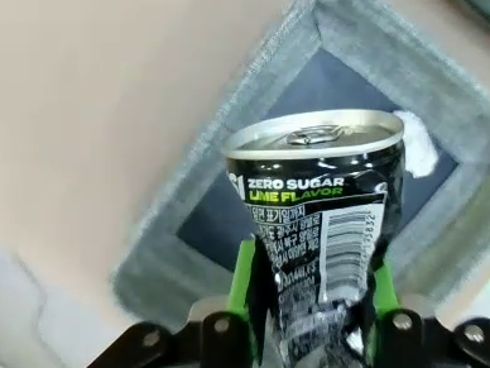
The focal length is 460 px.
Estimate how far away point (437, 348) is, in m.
0.100
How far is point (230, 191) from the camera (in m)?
0.381
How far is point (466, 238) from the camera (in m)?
0.353
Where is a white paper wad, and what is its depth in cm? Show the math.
Pixel: (419, 144)
Edge pixels: (411, 112), (425, 176)
Size in the image = sqrt((425 - 411)^2 + (176 - 112)^2) = 66 px
Actual size: about 5.5 cm
Distance from the camera = focal length * actual size / size in the image = 460 * 5.5 / 66 = 38.3 cm
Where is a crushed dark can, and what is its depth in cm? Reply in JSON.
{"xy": [318, 258], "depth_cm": 11.5}
